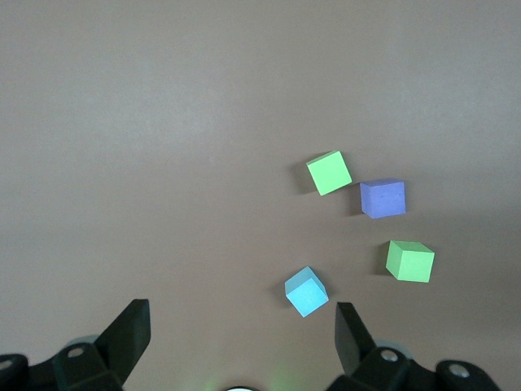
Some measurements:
Q1. How far sideways must you move the gripper to be aligned with the green block at <328, 169>? Reply in plain English.
A1. For the green block at <328, 169>: 12.5 cm right.

Q2. After a 60 cm push forward along its pointing axis, is the end effector still shy of the green block at <328, 169>? (yes/no)
A2. No.

Q3. I'm the arm. In my wrist camera, how far is the green block at <328, 169> above or below where I'm pointing? Reply in plain English.
A3. 8.0 cm up relative to the gripper axis.

